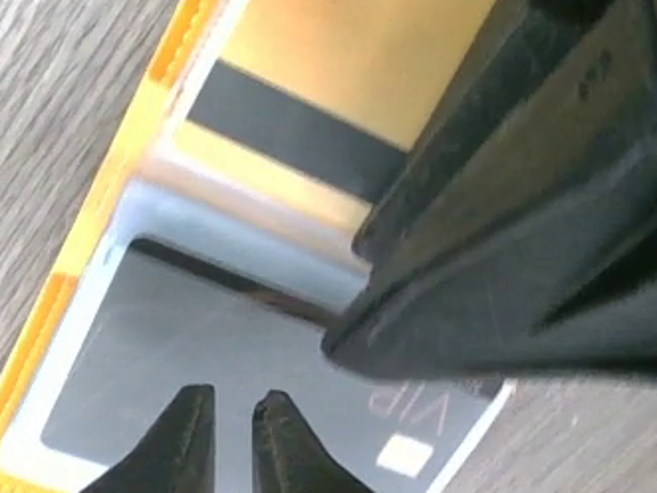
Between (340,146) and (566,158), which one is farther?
(340,146)

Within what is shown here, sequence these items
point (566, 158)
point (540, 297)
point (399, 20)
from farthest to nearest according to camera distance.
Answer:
1. point (399, 20)
2. point (540, 297)
3. point (566, 158)

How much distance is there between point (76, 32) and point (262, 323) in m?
0.06

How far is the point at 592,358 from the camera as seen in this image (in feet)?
0.43

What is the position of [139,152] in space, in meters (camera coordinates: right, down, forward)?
(-0.034, -0.017, 0.155)

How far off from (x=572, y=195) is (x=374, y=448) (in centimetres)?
10.3

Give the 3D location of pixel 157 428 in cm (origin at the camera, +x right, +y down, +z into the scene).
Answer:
(-2.4, 2.6, 11.8)

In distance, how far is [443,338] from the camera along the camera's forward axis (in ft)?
0.45

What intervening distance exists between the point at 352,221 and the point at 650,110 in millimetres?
89

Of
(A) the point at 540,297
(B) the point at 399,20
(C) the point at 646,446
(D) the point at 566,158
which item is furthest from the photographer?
(C) the point at 646,446

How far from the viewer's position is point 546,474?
0.708 feet

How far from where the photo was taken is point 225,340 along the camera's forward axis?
0.17m

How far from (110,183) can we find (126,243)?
1.2cm

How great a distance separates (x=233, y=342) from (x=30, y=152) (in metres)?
0.05

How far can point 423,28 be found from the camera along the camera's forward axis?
0.16m

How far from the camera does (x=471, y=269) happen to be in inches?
4.78

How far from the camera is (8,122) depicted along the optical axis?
152mm

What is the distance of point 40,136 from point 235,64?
3.8cm

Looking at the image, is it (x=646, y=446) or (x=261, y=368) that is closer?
(x=261, y=368)

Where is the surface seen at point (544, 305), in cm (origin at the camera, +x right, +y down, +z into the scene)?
(3.0, 0.9, 12.5)

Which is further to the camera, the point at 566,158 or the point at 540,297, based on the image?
the point at 540,297

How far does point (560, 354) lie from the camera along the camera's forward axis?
0.13 metres

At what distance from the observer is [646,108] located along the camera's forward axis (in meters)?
0.09
